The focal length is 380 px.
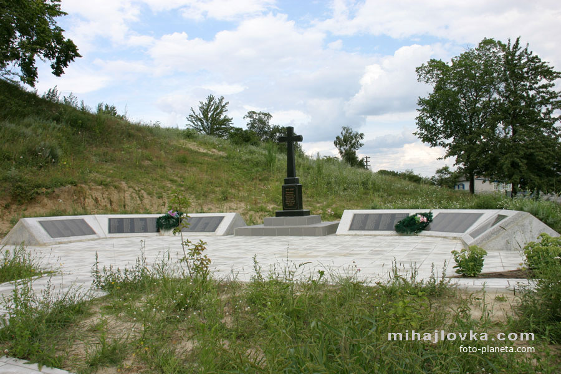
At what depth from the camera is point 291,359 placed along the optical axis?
229 cm

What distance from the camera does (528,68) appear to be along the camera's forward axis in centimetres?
2417

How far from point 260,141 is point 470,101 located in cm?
1715

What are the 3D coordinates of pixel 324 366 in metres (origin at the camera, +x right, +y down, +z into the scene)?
(0.26, 1.05, 2.20)

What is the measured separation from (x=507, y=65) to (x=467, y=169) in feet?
23.3

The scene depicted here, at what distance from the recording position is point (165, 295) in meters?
3.72

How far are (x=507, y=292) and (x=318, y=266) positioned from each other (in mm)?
2850

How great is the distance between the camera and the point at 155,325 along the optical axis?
10.5 ft

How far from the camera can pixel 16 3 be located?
16.7 metres

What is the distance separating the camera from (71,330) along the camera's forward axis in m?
3.27

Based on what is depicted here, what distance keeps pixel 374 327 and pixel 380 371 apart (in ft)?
1.27

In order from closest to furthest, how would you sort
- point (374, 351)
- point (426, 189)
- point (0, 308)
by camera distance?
point (374, 351) < point (0, 308) < point (426, 189)

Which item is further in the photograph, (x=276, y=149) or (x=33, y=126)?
(x=276, y=149)

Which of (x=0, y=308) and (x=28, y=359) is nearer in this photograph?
(x=28, y=359)

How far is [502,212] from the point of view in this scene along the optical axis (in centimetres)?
873

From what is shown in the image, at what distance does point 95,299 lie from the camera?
3939 mm

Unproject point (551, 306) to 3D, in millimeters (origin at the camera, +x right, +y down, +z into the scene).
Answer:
(2092, 920, 2900)

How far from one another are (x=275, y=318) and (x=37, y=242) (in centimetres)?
974

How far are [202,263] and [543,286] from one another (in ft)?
10.3

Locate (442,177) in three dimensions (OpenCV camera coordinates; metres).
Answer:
(21.13, -1.18, 48.97)

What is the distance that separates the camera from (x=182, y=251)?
8.37m

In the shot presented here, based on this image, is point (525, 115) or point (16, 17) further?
point (525, 115)

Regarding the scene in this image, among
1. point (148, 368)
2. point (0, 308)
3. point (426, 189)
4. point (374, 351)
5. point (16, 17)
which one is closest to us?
point (374, 351)
